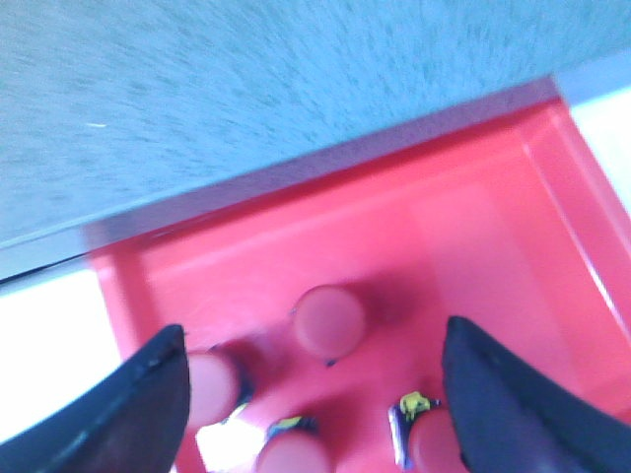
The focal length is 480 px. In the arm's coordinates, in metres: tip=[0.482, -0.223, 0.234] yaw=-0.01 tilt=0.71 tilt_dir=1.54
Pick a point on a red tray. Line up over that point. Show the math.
Red tray: at (494, 222)
Going straight down, the gripper lands at: (319, 385)
Error right in the image ≈ 0.123 m
Error up in the image ≈ 0.105 m
Image right, in the arm's axes = (cos(yaw), sin(yaw)) = (cos(-0.01), sin(-0.01)) = (1.000, -0.010)
Image up, in the arm's axes = (-sin(yaw), cos(yaw)) = (0.010, 1.000)
Move = error right * image right + error up * image up = 0.123 * (1.000, -0.010) + 0.105 * (0.010, 1.000) = (0.124, 0.104) m
Goal = tip + move = (0.482, -0.223) + (0.124, 0.104) = (0.606, -0.119) m
Distance to move = sqrt(0.124^2 + 0.104^2) = 0.162 m
Lined up before moving (within 0.02 m)? 0.162 >= 0.02, so no
